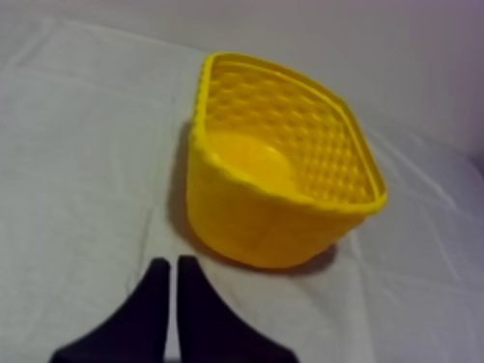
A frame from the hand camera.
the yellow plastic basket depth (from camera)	18 inches
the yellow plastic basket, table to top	4 inches
